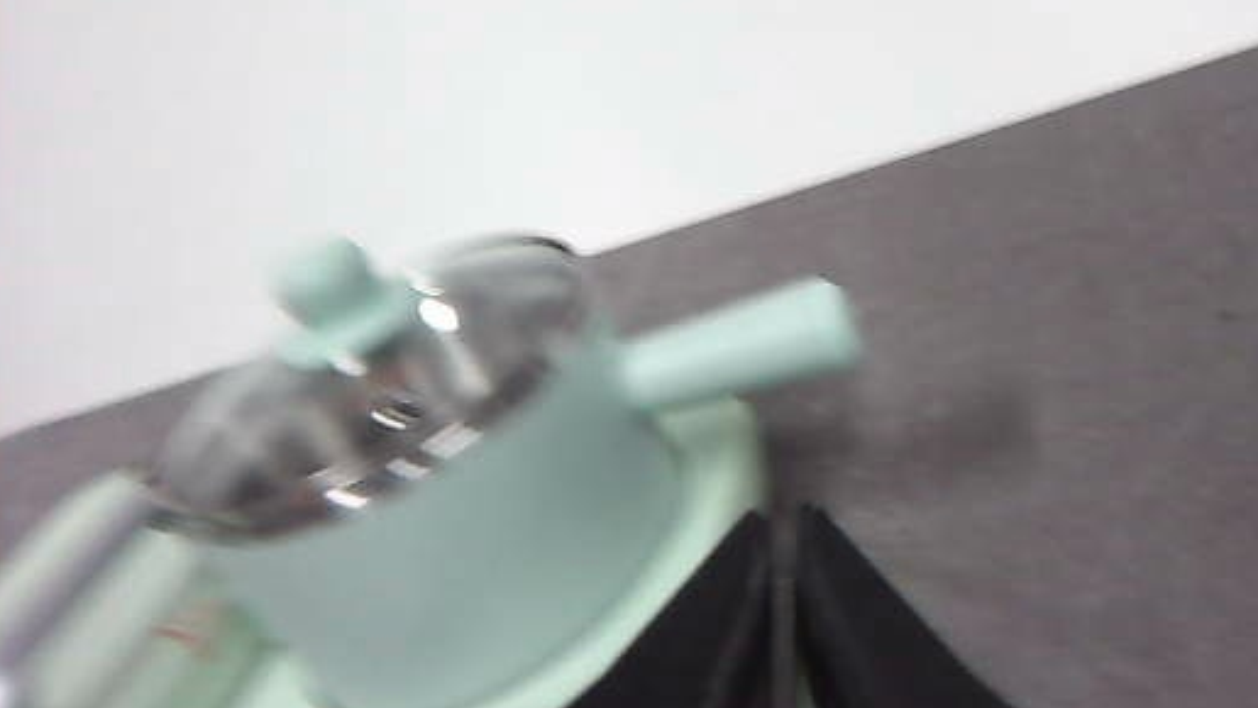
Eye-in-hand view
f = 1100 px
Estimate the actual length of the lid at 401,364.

15.5 cm

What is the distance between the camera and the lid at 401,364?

36.6 cm

